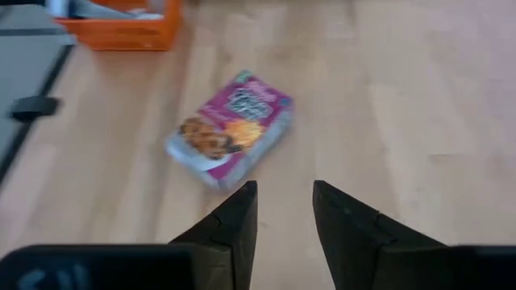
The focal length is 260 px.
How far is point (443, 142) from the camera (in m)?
0.281
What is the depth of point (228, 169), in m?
0.234
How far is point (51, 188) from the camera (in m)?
0.279
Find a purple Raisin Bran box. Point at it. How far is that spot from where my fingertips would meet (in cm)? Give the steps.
Where the fingertips would meet: at (284, 190), depth ≈ 10.9 cm
Purple Raisin Bran box: at (219, 143), depth ≈ 24.6 cm
Forward = object depth − fingertip depth = 24.6 − 10.9 = 13.7 cm
Right of the fingertips ≈ -4.8 cm
Down from the fingertips ≈ -2.1 cm
Total distance = √(forward² + right² + down²) = √(13.7² + (-4.8)² + (-2.1)²) = 14.7 cm
